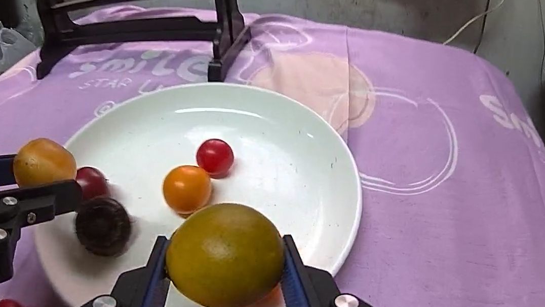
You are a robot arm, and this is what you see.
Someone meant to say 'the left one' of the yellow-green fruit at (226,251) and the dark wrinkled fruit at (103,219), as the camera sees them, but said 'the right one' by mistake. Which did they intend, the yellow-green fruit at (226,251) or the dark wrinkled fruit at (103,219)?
the dark wrinkled fruit

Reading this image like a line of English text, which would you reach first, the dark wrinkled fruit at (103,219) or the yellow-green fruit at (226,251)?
the dark wrinkled fruit

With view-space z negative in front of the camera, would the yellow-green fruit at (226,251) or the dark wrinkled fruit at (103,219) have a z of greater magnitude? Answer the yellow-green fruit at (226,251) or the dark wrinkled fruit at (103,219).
the dark wrinkled fruit

